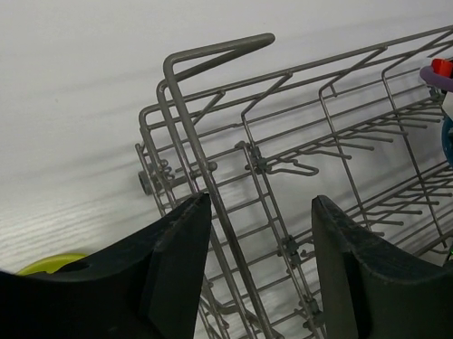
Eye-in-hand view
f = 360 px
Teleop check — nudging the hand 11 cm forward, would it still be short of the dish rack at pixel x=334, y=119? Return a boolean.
True

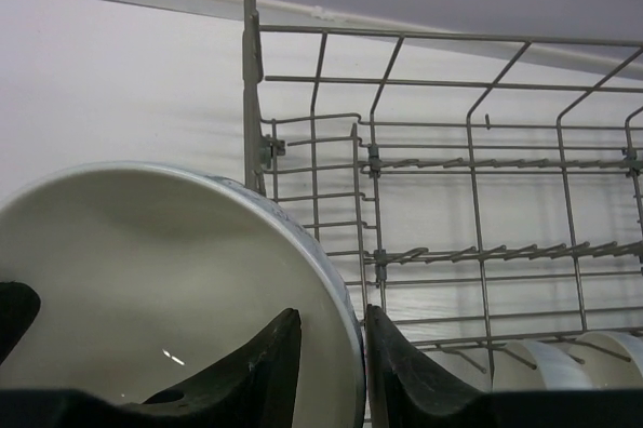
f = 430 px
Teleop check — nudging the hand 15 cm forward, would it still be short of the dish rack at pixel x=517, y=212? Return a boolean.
True

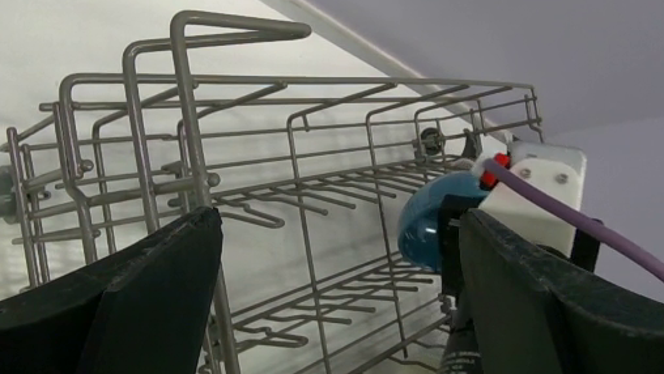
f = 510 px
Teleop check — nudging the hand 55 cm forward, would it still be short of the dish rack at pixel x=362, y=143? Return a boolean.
False

